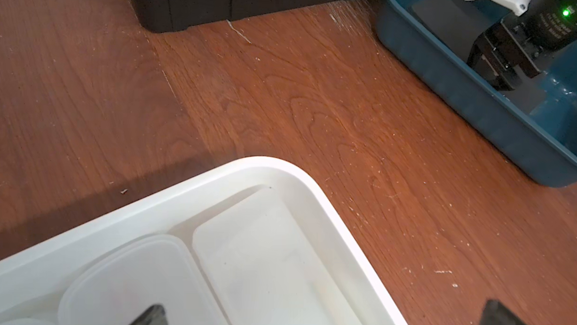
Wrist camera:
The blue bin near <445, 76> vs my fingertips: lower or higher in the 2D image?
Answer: Higher.
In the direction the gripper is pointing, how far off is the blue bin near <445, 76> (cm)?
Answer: Roughly 32.9 cm.
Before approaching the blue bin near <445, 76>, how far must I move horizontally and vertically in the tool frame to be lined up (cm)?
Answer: Right 15.1 cm, down 3.4 cm.
